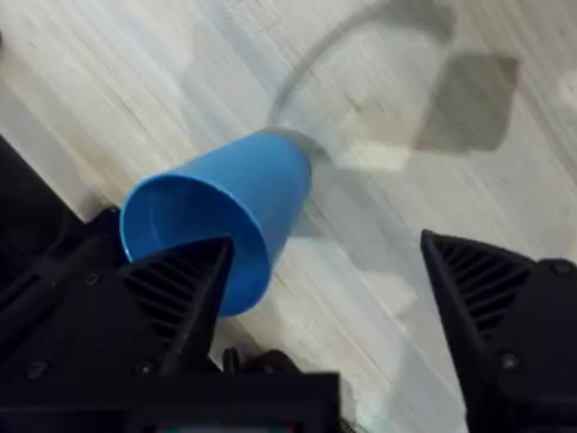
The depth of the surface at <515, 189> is 249 mm.
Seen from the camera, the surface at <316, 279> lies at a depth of 321 mm.
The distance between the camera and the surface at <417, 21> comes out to 228 mm.
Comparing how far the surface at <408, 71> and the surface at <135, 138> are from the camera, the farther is the surface at <135, 138>.
